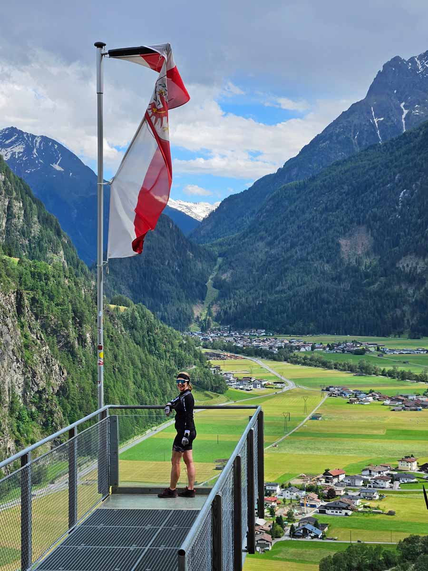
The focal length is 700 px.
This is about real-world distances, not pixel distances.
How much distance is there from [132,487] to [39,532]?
263 centimetres

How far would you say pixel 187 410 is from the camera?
32.6 ft

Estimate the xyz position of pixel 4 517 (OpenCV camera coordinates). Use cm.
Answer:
(-229, 254, 767)

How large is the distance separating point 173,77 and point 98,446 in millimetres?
6491

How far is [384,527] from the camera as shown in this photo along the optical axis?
70.7 m

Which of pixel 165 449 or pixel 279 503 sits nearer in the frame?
pixel 165 449

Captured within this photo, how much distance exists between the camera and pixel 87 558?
807cm

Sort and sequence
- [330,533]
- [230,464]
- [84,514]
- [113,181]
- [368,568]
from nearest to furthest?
[230,464]
[84,514]
[113,181]
[368,568]
[330,533]

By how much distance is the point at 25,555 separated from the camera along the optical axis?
804 cm

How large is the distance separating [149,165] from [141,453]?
4785 mm

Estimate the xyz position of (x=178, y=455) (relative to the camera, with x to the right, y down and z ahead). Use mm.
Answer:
(-511, 2445, 10109)

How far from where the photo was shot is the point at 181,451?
10.1m

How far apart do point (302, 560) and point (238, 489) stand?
200ft

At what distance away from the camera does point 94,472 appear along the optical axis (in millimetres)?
10320

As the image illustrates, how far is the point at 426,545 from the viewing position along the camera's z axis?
6181cm

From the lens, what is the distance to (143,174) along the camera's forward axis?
12.0 m

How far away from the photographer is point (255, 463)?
33.7 feet

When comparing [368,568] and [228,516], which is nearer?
[228,516]

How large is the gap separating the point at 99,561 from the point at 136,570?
0.52 metres

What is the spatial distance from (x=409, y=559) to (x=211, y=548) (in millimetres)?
58677

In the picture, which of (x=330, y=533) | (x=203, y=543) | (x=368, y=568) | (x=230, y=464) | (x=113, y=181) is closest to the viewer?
(x=203, y=543)

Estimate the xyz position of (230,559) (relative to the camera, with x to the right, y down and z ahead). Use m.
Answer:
(0.19, 3.04, 7.78)

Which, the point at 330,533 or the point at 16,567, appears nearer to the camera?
the point at 16,567
